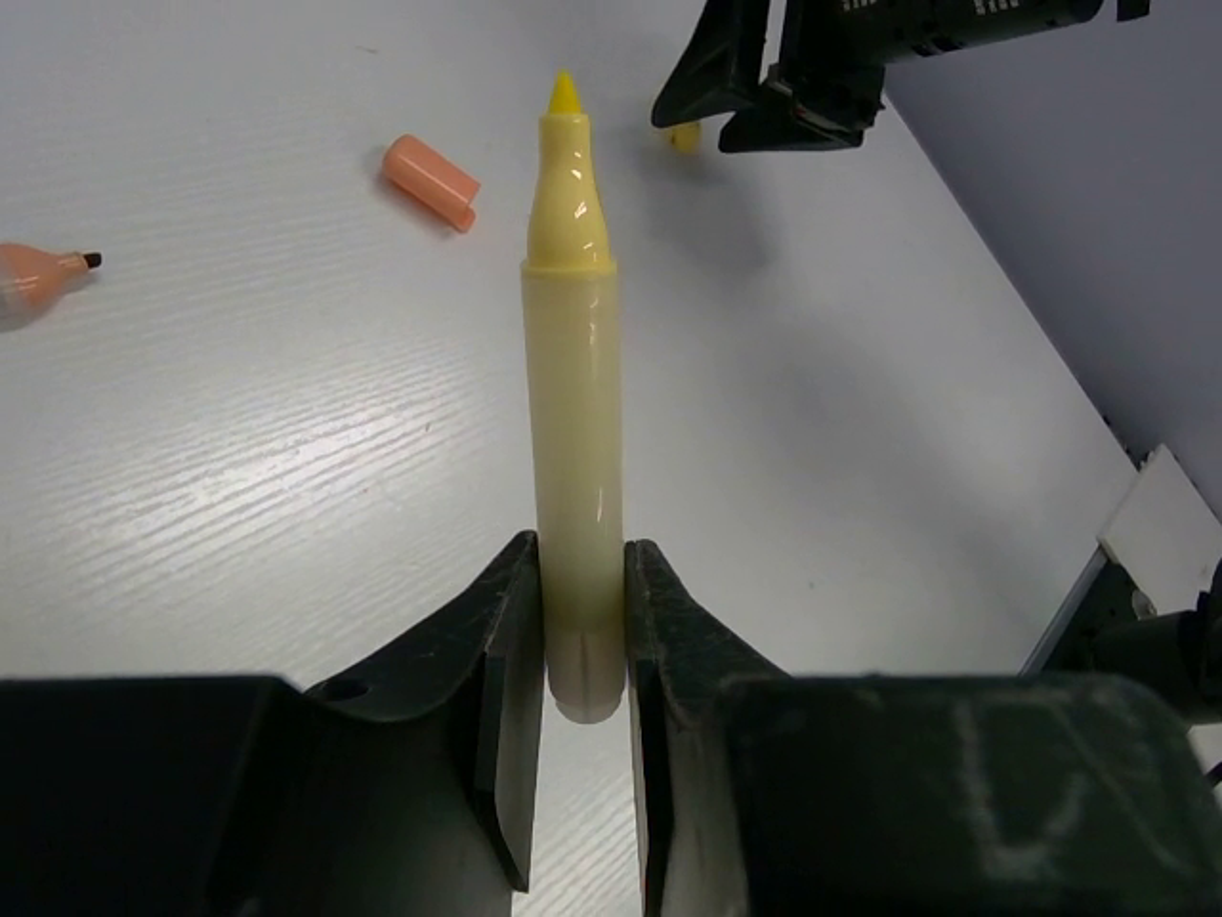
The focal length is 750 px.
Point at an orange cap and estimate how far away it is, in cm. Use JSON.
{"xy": [413, 163], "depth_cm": 31.8}
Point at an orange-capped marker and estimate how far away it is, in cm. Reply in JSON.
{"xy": [35, 276], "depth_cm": 23.0}
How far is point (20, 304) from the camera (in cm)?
22.8
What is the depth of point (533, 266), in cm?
10.3
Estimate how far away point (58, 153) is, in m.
0.259
